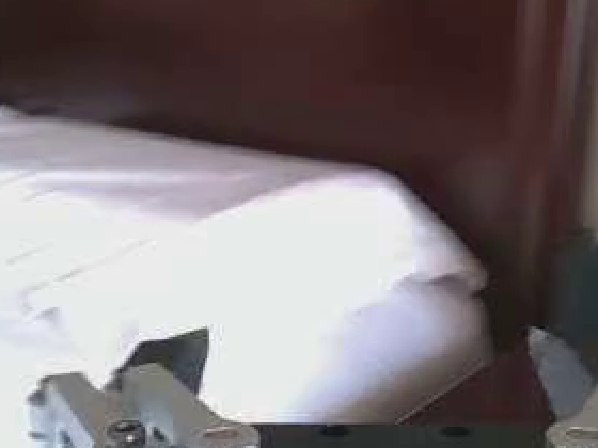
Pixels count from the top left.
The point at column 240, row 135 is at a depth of 1149 mm.
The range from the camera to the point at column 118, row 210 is 740 mm.
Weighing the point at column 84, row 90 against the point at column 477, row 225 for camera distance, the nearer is the point at column 477, row 225.
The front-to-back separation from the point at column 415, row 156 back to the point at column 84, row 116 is 343 mm.
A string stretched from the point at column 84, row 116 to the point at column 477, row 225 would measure 685 mm.
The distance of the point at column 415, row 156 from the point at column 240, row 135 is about 275 mm.
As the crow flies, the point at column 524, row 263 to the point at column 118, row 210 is 442 mm.
